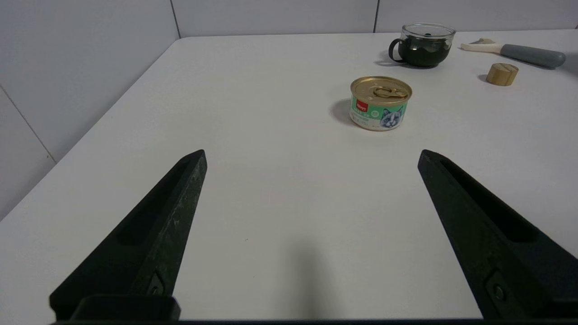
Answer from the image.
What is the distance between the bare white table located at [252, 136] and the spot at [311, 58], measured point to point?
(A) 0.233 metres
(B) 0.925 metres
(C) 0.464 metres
(A)

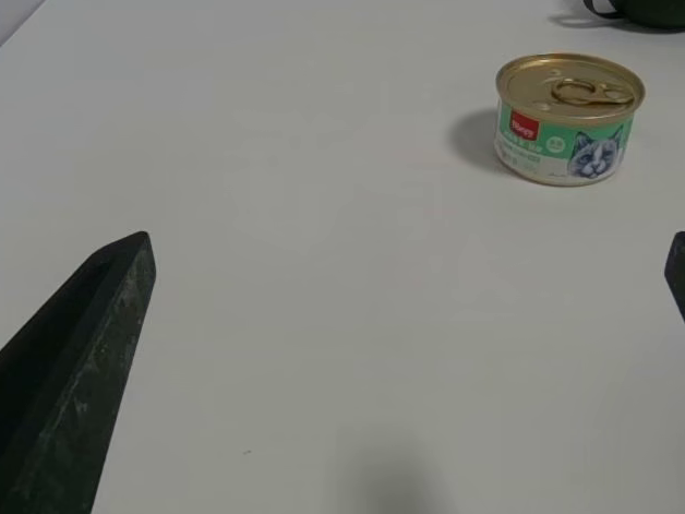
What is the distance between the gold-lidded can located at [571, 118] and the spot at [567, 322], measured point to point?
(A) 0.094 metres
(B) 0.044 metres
(A)

